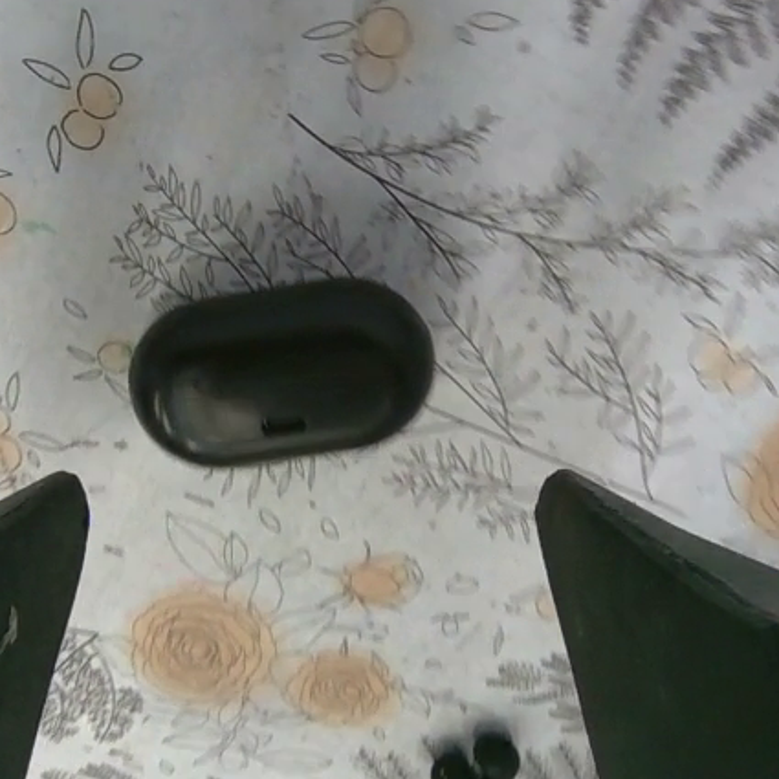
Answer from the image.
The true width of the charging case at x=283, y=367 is 0.037 m.
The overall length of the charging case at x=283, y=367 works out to 0.065 m.
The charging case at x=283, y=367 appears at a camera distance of 0.165 m.
